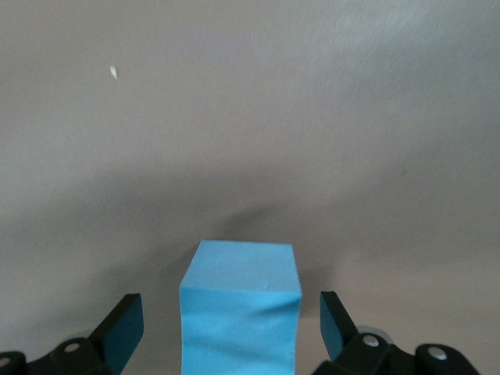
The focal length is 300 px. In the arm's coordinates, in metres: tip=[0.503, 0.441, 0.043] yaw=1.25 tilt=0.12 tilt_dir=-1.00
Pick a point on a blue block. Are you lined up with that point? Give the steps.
Blue block: pixel (238, 308)
Going straight down, the gripper lands at: (232, 298)
Gap right in the image: about 0.007 m
Gap up in the image: about 0.012 m, after correcting for the viewing angle (in raw pixels, the point is below the landing spot)
Image right, in the arm's axes = (cos(yaw), sin(yaw)) = (cos(1.25), sin(1.25)) = (0.315, 0.949)
Image up, in the arm's axes = (-sin(yaw), cos(yaw)) = (-0.949, 0.315)
Move = gap right * image right + gap up * image up = 0.007 * (0.315, 0.949) + 0.012 * (-0.949, 0.315) = (-0.009, 0.010) m
Target = tip + move = (0.503, 0.441) + (-0.009, 0.010) = (0.494, 0.451) m
Length of the move = sqrt((-0.009)^2 + 0.010^2) = 0.013 m
Lined up (within 0.02 m)? 0.013 < 0.02, so yes
